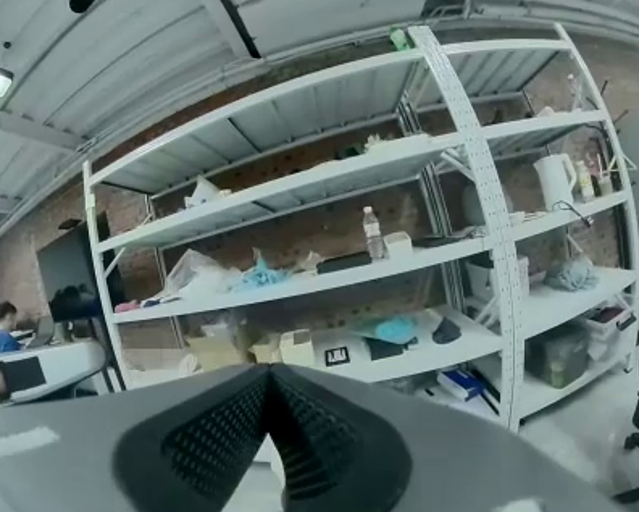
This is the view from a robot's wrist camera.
**Not the pixel distance, the real one: how far is the spot at pixel (355, 160) from the spot at pixel (421, 188), in cm?**
73

**How far is the spot at pixel (484, 226) to the spot at pixel (65, 112), in cm?**
319

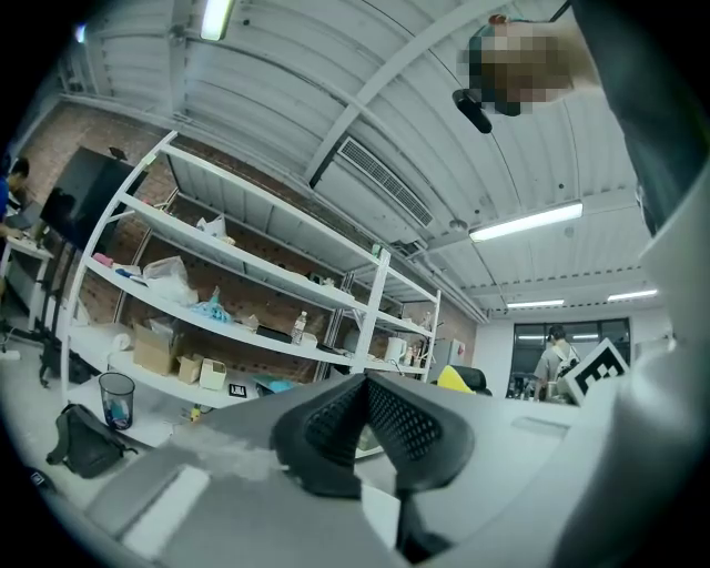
**Not the pixel distance, the real one: how far is the spot at pixel (229, 382) from the spot at pixel (306, 263), in cm?**
122

**How far is the spot at pixel (292, 271) to the spot at pixel (358, 367), in cm?**
107

